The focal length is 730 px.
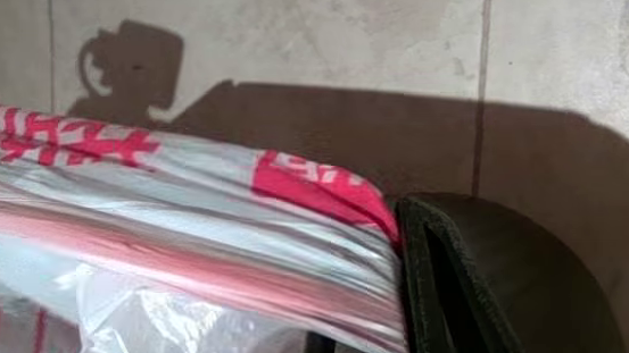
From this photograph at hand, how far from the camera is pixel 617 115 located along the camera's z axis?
0.34m

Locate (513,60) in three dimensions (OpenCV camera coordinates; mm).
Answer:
(98, -57, 364)

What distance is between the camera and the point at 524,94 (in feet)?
1.19

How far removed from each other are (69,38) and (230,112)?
128mm

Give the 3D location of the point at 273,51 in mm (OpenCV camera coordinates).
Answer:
(-23, -69, 420)

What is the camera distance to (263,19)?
1.386 ft

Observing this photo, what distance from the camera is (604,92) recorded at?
0.34 m

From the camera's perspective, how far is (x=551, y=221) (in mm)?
358

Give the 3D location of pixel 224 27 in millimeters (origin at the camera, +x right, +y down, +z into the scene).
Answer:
(-52, -85, 433)

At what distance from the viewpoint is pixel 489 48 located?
36.9 cm

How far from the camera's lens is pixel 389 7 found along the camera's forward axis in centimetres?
39.1

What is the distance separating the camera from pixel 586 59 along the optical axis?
34.9 centimetres

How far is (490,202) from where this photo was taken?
1.220ft
